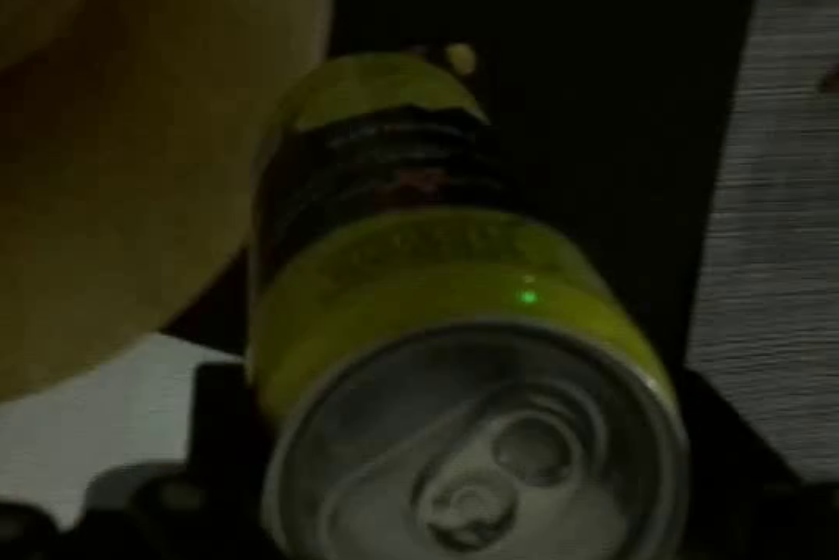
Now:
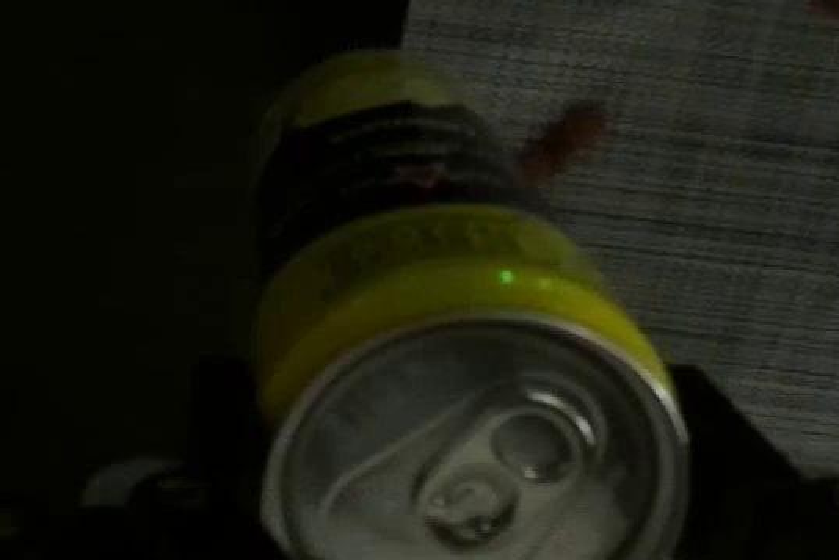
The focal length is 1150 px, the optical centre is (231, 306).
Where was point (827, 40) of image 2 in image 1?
out of view
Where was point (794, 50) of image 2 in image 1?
out of view
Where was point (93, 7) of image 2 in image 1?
[548, 19]
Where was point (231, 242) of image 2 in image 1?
[633, 159]
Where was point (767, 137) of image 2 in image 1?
out of view
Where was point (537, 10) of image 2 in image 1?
out of view
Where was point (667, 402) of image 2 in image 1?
on the gripper
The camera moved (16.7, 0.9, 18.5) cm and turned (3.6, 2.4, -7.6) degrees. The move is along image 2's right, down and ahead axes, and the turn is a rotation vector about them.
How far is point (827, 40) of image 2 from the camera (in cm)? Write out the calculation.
Same point in image 1: out of view, so can't triangulate
Estimated depth ≈ 31.9 cm
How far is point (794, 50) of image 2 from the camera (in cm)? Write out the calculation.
Same point in image 1: out of view, so can't triangulate
Estimated depth ≈ 32.1 cm
